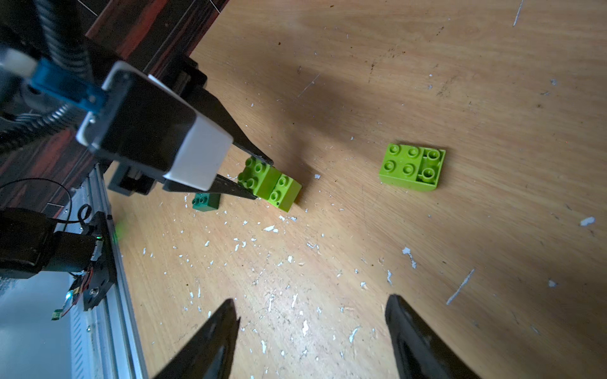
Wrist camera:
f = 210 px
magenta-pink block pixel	Not in this picture
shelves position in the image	Not in the image
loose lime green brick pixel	(x=411, y=167)
